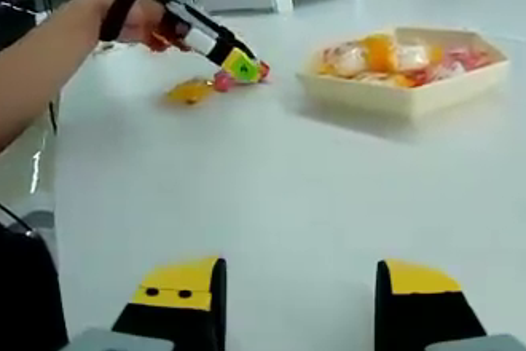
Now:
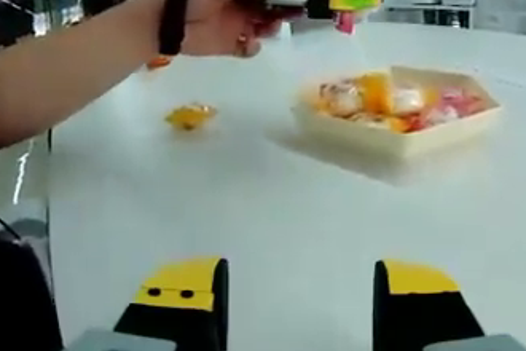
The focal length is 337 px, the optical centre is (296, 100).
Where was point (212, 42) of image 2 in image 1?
moved
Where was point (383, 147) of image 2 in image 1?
[389, 105]
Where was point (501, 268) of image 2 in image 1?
[518, 223]
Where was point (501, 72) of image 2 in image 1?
[507, 31]
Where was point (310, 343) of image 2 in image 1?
[318, 310]
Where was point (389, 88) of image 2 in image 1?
[393, 47]
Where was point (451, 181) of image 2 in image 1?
[462, 136]
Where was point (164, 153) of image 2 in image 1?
[169, 129]
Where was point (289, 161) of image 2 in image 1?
[294, 126]
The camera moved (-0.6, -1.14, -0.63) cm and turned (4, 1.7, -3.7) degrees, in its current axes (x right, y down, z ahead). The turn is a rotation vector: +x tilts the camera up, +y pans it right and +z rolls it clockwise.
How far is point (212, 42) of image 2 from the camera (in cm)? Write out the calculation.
Same point in image 1: it moved, so can't triangulate
Depth by eye ≈ 31.8 cm
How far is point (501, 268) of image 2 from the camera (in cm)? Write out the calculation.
Same point in image 1: (518, 223)
Lens distortion: too large to triangulate
Depth by eye ≈ 13.7 cm
